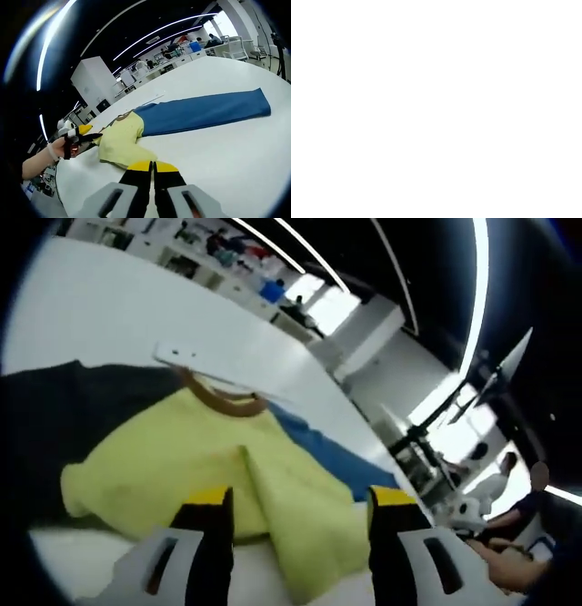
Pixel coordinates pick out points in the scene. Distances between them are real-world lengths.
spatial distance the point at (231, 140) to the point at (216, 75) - 29 cm
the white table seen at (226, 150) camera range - 10 cm
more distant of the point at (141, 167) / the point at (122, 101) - the point at (122, 101)
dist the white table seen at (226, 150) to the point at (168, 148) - 10 cm
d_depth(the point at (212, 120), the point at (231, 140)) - 5 cm
